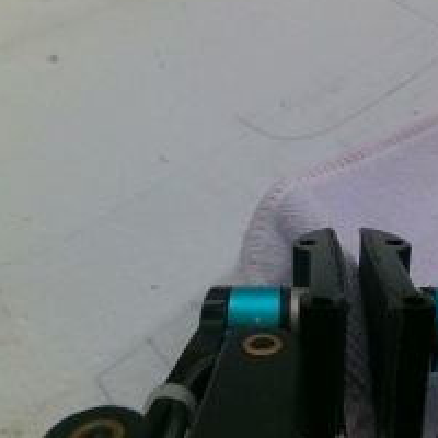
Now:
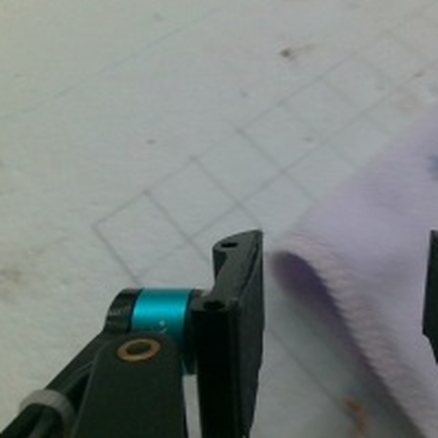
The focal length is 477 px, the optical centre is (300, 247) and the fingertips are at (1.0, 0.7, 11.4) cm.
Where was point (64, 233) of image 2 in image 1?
[67, 386]
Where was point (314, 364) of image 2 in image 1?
out of view
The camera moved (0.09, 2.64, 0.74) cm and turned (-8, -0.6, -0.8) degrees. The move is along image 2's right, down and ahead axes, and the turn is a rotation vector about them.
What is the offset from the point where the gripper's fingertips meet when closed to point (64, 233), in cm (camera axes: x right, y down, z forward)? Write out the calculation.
Same point in image 1: (67, 386)
Lens distortion: small
With the camera's turn undone = (67, 386) rotated by (8, 0.6, 0.8) degrees = (78, 313)
Disparity in y = 313 - 233 = 80 px
Pixels from centre = 313 - 247 = 66 px
Depth = (focal length * move down - pixels from centre * move ahead) / disparity = (477 * 2.64 - 66 * 0.74) / 80 = (1259.28 - 48.84) / 80 = 1210.44 / 80 = 15.1 cm
Right of the camera = (x - centre x) * depth / focal length = (64 - 300) * 15.1 / 477 = -7.5 cm
Down from the camera = (y - centre y) * depth / focal length = (233 - 247) * 15.1 / 477 = -0.4 cm
Offset = (right, down, depth) - fingertips = (-7.5, -0.4, 15.1) - (1.0, 0.7, 11.4) = (-8.5, -1.1, 3.7) cm
Would closing now pinch that exact spot? no
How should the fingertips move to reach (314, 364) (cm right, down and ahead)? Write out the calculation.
Same point in image 1: out of view, so can't triangulate
Estimated depth ~ 13.1 cm
Right of the camera = (x - centre x) * depth / focal length = (314 - 300) * 13.1 / 477 = 0.4 cm
Down from the camera = (y - centre y) * depth / focal length = (364 - 247) * 13.1 / 477 = 3.2 cm
Offset = (right, down, depth) - fingertips = (0.4, 3.2, 13.1) - (1.0, 0.7, 11.4) = (-0.6, 2.5, 1.7) cm
Would closing now pinch that exact spot? no
